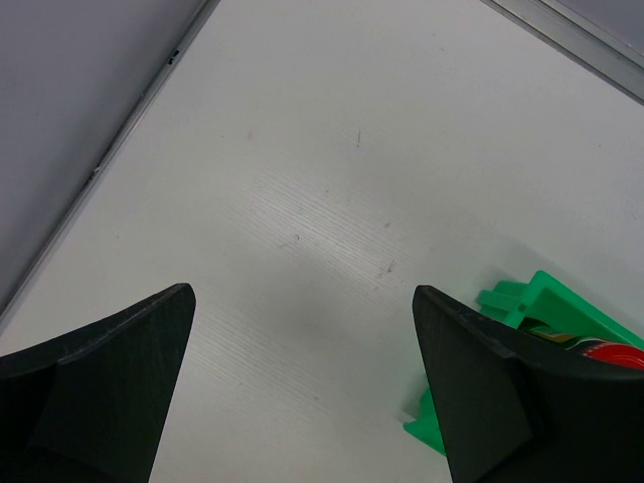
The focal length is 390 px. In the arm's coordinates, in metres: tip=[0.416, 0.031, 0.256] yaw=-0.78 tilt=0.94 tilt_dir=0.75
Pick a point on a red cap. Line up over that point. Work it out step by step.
Red cap: pixel (615, 354)
Where the gripper would land: (297, 279)
Error right in the image ≈ 0.203 m
Error up in the image ≈ -0.044 m
Image right, in the arm's axes = (cos(yaw), sin(yaw)) = (cos(-0.78), sin(-0.78)) = (0.711, -0.703)
Image up, in the arm's axes = (-sin(yaw), cos(yaw)) = (0.703, 0.711)
Move = error right × image right + error up × image up = 0.203 × (0.711, -0.703) + (-0.044) × (0.703, 0.711) = (0.113, -0.174) m
New position = tip + move = (0.416, 0.031) + (0.113, -0.174) = (0.529, -0.143) m
Length of the move = √(0.113² + (-0.174)²) = 0.207 m
Lined up before moving (within 0.02 m)? 0.207 ≥ 0.02, so no
